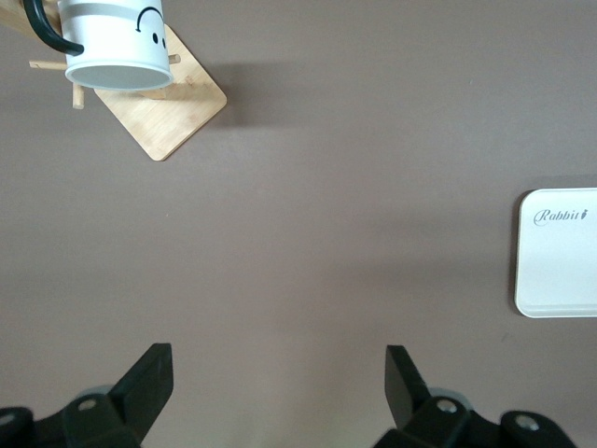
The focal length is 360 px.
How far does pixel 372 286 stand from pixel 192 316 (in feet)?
1.055

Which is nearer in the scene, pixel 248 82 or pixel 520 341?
pixel 248 82

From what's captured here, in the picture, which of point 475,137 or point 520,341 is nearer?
point 475,137

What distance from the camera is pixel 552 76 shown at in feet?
1.877

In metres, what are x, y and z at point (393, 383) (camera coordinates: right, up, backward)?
(0.035, -0.060, -0.139)

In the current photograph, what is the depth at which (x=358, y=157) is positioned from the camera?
0.596 metres

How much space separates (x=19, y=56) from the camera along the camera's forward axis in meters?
0.585

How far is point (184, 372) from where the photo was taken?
0.655 m

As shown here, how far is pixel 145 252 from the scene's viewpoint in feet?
2.052

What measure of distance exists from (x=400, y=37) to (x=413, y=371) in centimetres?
57.7

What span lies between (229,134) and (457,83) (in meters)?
0.379

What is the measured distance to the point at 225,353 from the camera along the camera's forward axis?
648mm

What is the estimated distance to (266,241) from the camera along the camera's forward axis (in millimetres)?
619

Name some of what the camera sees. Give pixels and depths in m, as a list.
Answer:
- cup (117, 48): 0.308 m

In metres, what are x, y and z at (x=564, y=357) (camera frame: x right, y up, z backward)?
(0.467, -0.229, -0.636)

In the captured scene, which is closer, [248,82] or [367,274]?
[248,82]

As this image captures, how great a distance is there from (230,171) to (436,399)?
539 millimetres

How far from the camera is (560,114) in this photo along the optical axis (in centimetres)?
58.0
